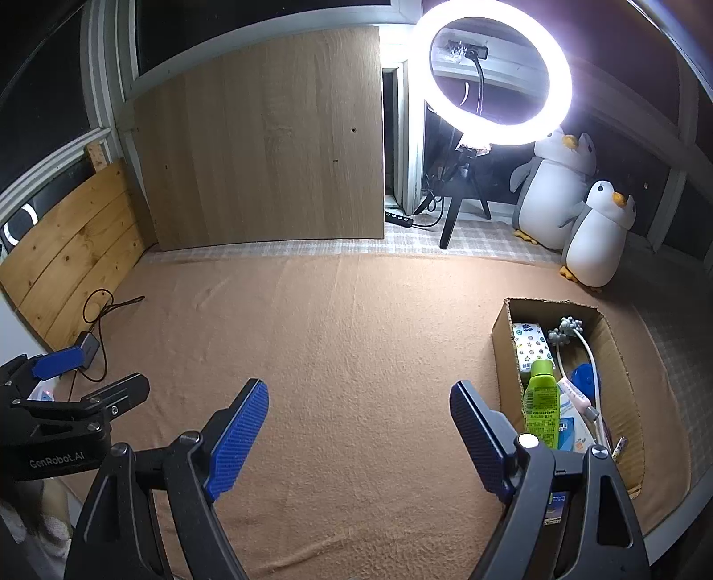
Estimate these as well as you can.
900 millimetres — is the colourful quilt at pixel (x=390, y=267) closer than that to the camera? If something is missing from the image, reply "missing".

missing

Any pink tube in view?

Yes

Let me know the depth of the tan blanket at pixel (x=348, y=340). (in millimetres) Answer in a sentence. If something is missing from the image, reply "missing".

In camera coordinates, the tan blanket at pixel (x=348, y=340) has a depth of 350 millimetres.

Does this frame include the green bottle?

Yes

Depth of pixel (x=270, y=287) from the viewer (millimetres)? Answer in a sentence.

The distance from the camera to pixel (x=270, y=287) comes out to 426 millimetres.

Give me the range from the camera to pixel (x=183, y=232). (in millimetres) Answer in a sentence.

The depth of pixel (x=183, y=232) is 520 millimetres.

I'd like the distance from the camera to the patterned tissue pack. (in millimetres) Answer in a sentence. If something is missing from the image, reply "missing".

The distance from the camera to the patterned tissue pack comes out to 280 millimetres.

